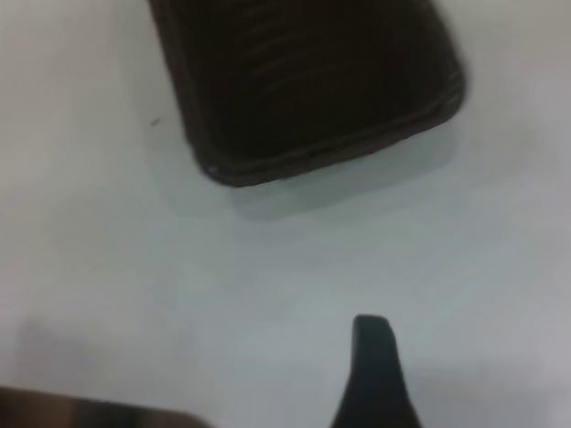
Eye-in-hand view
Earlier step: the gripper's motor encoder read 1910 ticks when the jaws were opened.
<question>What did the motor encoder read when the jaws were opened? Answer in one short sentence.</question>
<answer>The motor encoder read 1910 ticks.</answer>
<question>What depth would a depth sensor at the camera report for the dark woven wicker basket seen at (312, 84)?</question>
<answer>The depth is 470 mm.</answer>
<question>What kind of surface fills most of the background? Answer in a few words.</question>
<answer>A smooth, pale whitish-grey surface.</answer>
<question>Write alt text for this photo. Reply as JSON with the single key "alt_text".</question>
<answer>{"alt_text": "Blurry view from above of a dark, empty-looking container with rounded corners on a pale surface, with dark gripper parts at the bottom edge."}</answer>
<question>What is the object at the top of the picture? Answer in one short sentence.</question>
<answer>It is a dark brown basket or tray with rounded corners.</answer>
